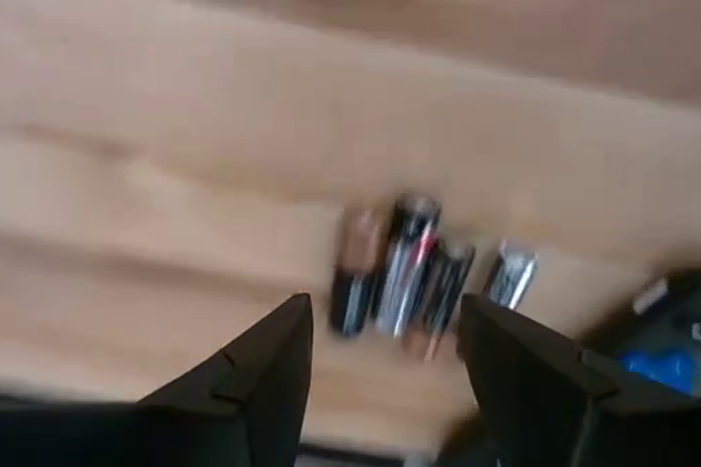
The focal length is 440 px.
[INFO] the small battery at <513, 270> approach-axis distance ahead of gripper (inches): 1.7
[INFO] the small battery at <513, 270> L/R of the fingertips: right
